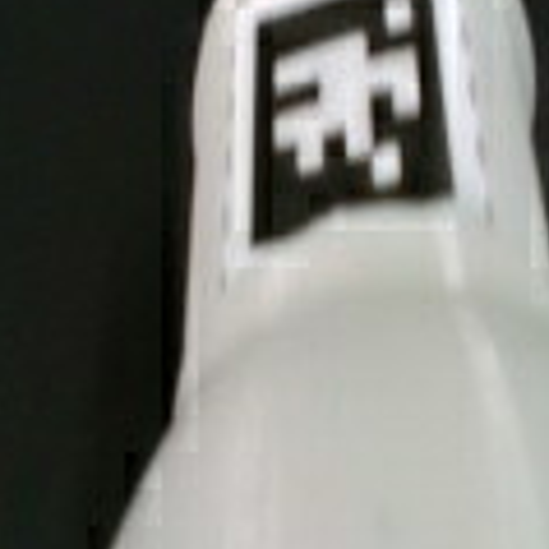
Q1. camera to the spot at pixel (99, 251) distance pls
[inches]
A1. 4.8 inches

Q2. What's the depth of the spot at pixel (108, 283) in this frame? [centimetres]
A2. 12.0 centimetres

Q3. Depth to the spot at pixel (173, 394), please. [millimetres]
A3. 114 millimetres

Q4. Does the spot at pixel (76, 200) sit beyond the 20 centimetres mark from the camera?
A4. no

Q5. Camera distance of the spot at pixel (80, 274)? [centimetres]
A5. 12.1 centimetres

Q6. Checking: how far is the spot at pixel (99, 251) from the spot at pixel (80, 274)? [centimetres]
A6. 0.4 centimetres

